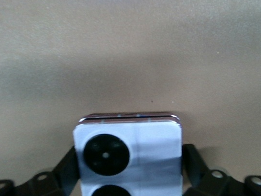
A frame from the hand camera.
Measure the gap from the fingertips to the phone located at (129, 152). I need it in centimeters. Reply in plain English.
The phone located at (129, 152) is located 4.2 centimetres from the end effector's fingertips.
